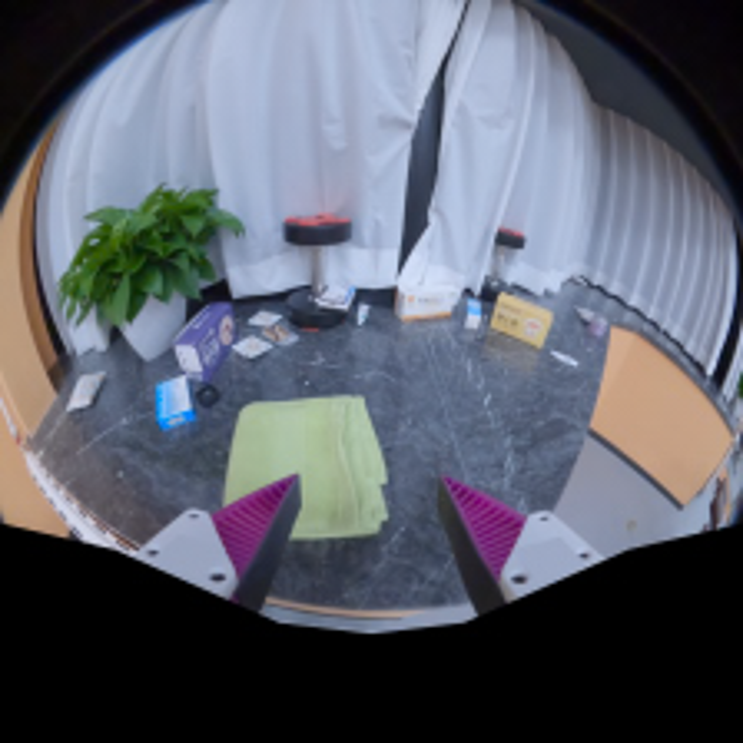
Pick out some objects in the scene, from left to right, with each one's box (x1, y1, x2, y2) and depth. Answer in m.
1. blue and white box: [156, 375, 196, 431], 0.432 m
2. purple box: [172, 302, 236, 381], 0.505 m
3. green folded towel: [226, 398, 388, 541], 0.405 m
4. white packet: [232, 335, 272, 358], 0.629 m
5. white packet: [249, 312, 282, 328], 0.726 m
6. black and red stool: [285, 212, 352, 328], 0.567 m
7. white and orange box: [395, 285, 461, 322], 0.764 m
8. black and red stool: [481, 229, 527, 302], 0.826 m
9. yellow box: [491, 292, 554, 348], 0.747 m

